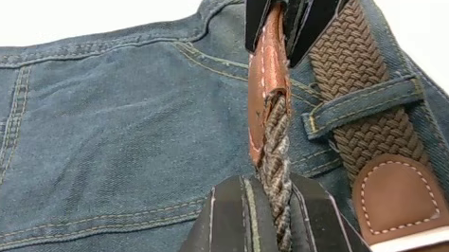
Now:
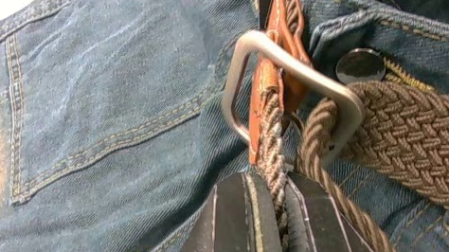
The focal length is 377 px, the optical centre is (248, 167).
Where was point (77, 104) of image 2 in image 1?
[76, 168]
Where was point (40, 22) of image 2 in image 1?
[62, 62]
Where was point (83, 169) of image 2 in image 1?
[62, 242]
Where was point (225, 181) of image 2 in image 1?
on the gripper
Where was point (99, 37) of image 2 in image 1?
[119, 101]
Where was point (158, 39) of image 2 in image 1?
[179, 124]
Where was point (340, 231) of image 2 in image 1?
on the gripper
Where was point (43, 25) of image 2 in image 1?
[64, 66]
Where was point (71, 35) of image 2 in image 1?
[90, 88]
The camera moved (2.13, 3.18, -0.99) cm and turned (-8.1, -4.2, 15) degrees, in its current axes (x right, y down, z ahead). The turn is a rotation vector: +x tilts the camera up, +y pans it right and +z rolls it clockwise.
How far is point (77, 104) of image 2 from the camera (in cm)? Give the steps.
Same point in image 1: (76, 168)
Lens distortion: small
With the camera's turn undone = (76, 168) rotated by (8.1, 4.2, -15) degrees = (107, 156)
Parallax in y = 156 − 104 = 52 px
Pixels from centre = 156 − 167 = -11 px
Depth = (focal length × move down − pixels from centre × move ahead) / parallax = (377 × 3.18 − (-11) × (-0.99)) / 52 = (1198.86 − 10.89) / 52 = 1187.97 / 52 = 22.8 cm
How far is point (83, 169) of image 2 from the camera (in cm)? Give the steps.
Same point in image 1: (62, 242)
Lens distortion: small
With the camera's turn undone = (62, 242) rotated by (8.1, 4.2, -15) degrees = (116, 226)
Parallax in y = 226 − 169 = 57 px
Pixels from centre = 226 − 167 = 59 px
Depth = (focal length × move down − pixels from centre × move ahead) / parallax = (377 × 3.18 − 59 × (-0.99)) / 57 = (1198.86 − (-58.41)) / 57 = 1257.27 / 57 = 22.1 cm
